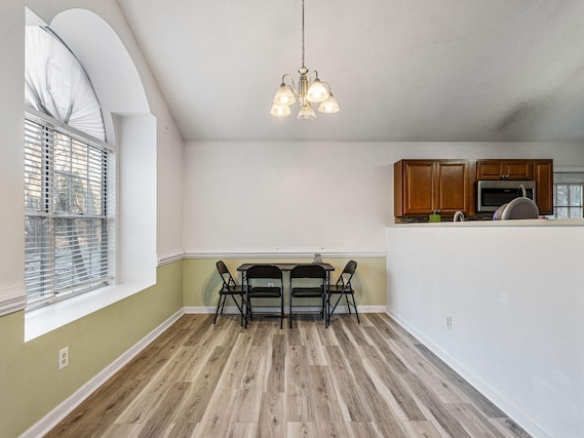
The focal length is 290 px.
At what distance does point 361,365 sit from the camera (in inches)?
99.5

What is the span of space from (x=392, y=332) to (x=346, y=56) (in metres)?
3.01

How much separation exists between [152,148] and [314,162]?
2091 mm

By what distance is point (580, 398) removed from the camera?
144cm

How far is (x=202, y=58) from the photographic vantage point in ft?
9.51

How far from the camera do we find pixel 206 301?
13.3ft

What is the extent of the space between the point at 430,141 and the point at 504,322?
9.48 ft

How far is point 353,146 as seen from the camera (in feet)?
13.6

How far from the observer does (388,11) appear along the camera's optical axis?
2.53m

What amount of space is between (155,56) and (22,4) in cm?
138

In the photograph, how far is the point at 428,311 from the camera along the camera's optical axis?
2.95 m

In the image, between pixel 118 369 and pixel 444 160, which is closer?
pixel 118 369

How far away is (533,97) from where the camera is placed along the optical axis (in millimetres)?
3432

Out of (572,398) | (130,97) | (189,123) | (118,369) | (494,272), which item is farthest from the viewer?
(189,123)

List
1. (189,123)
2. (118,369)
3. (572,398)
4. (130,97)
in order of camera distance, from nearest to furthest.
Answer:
1. (572,398)
2. (118,369)
3. (130,97)
4. (189,123)

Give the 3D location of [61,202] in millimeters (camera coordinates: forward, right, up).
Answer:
(2426, -1929, 137)

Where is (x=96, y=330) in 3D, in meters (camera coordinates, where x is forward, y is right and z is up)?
(2.22, -1.49, -0.86)

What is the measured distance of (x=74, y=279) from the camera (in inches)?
101

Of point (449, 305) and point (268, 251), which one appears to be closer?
point (449, 305)

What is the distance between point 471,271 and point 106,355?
118 inches

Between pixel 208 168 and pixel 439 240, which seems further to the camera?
pixel 208 168

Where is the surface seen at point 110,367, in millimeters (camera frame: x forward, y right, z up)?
(2358, -1476, -1210)

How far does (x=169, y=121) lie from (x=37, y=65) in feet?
4.70
